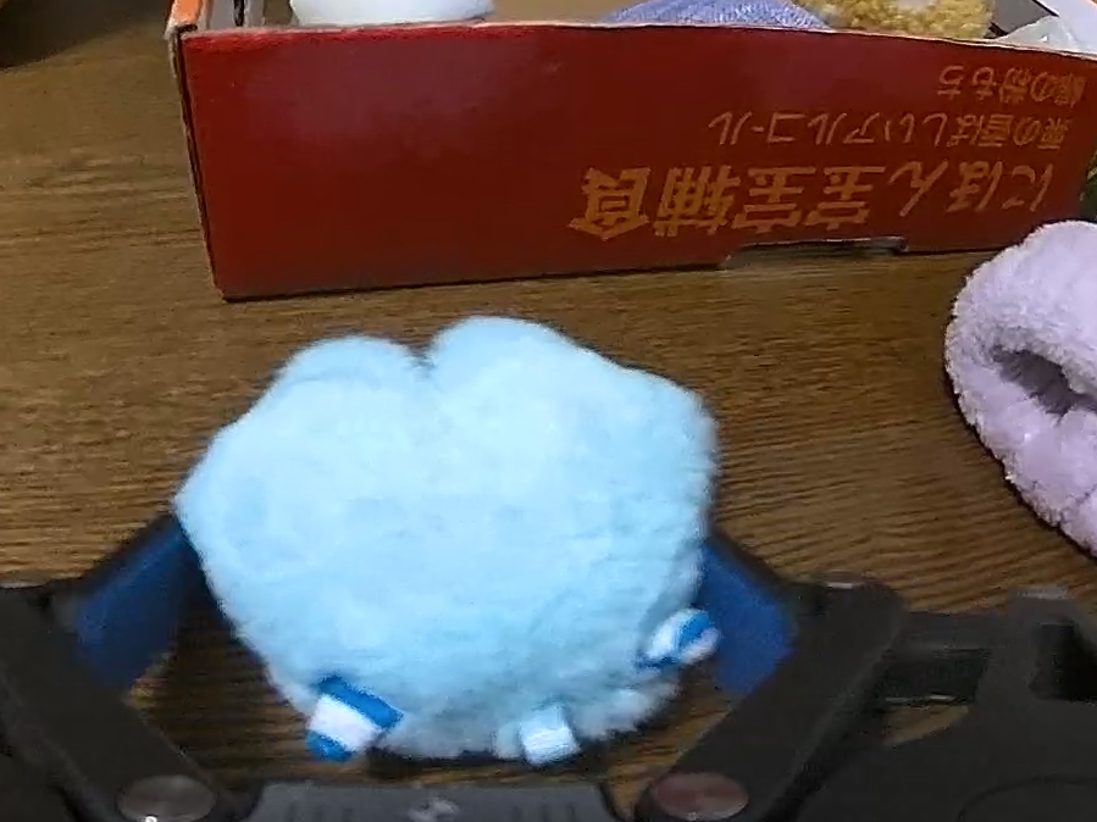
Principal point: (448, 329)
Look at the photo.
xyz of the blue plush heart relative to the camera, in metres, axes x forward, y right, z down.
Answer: 0.122, 0.002, 0.031
